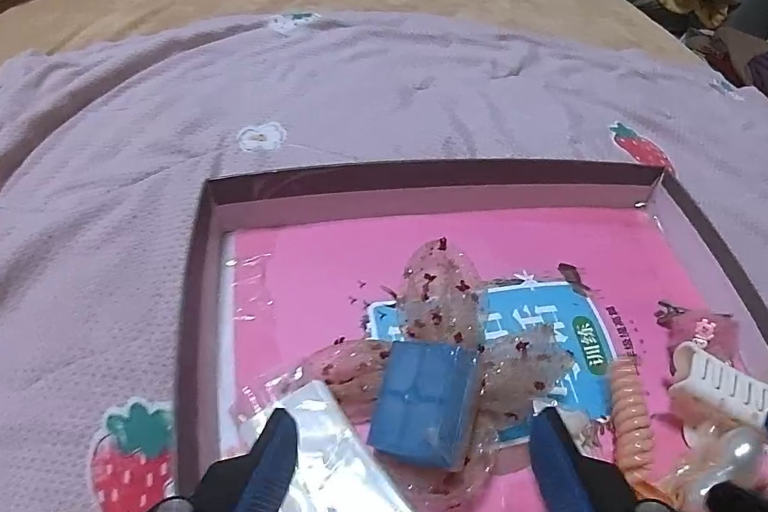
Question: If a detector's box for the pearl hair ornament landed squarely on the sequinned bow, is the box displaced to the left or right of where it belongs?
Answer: left

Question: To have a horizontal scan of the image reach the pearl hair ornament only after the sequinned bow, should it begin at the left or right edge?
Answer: left

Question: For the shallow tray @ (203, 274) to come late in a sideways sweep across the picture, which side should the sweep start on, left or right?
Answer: right

